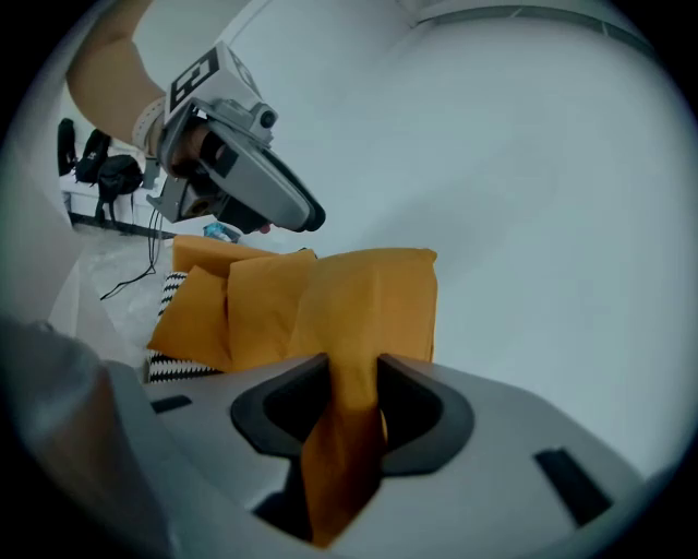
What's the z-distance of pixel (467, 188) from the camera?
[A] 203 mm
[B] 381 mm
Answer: B
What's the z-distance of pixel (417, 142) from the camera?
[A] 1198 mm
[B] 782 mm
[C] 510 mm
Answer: C
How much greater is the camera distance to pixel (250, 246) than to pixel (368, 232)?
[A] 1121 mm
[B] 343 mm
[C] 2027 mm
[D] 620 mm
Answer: D
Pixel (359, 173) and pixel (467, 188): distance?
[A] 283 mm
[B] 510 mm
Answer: B
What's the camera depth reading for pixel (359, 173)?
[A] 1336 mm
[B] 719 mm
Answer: B
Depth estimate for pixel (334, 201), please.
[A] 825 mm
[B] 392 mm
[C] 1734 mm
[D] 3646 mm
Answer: A
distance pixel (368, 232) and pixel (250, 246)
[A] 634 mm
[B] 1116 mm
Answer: B
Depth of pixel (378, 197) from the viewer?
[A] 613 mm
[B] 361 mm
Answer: A
